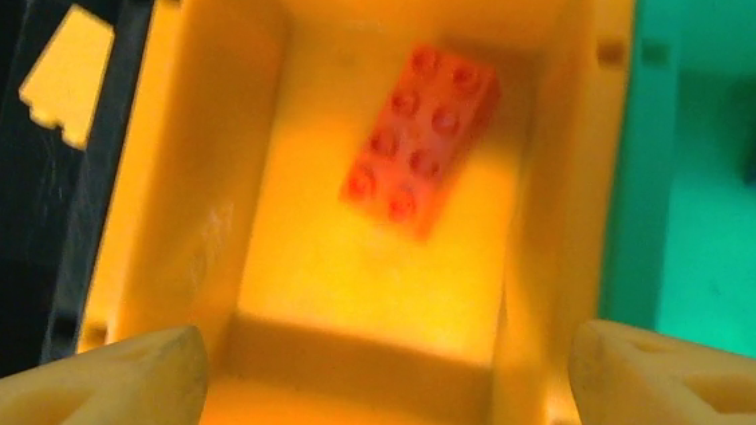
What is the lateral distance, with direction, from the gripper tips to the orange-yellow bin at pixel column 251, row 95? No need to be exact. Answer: My estimate is 5 cm left.
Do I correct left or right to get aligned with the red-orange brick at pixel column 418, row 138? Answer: My answer: right.
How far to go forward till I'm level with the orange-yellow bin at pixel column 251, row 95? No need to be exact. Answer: About 10 cm along the axis.
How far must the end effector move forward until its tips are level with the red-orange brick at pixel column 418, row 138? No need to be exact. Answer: Approx. 9 cm.
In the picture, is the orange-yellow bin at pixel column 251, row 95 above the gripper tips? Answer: Yes.
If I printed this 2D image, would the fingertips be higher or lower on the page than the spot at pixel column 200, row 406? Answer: In the 2D image, the fingertips appear higher than the spot at pixel column 200, row 406.
